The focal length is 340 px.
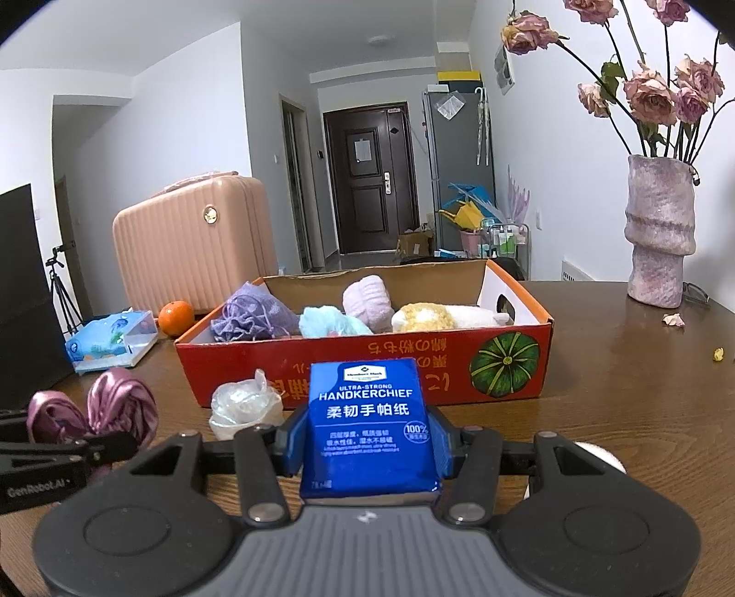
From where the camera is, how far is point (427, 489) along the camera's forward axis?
0.107m

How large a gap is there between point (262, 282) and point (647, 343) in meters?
0.527

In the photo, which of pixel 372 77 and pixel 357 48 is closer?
pixel 357 48

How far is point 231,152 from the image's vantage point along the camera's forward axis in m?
2.400

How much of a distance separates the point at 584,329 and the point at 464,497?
40.2cm

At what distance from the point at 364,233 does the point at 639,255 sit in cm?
451.8

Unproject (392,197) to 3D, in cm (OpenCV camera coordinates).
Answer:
(33.7, -185.3, 445.9)

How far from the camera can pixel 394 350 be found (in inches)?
10.04

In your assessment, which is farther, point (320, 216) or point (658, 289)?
point (320, 216)

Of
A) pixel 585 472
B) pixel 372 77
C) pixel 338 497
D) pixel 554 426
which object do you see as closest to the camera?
pixel 585 472

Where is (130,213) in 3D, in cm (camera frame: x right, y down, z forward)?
(-43.6, -21.8, 48.9)

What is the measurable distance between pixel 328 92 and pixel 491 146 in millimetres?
2717

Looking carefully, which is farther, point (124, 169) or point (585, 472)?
point (124, 169)

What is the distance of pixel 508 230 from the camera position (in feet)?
5.766

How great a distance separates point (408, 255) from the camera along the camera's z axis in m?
4.192

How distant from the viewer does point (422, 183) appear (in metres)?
4.322

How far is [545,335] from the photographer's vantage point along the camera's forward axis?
0.240 meters

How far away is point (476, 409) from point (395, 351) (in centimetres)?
8.5

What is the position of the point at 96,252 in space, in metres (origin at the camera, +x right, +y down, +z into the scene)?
(-3.176, -0.924, 2.984)

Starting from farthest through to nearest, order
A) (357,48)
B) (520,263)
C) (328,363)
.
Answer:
(357,48) > (520,263) > (328,363)

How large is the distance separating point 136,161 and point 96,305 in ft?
6.366

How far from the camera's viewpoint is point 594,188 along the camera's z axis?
931 mm

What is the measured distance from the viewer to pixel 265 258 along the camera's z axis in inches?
23.05
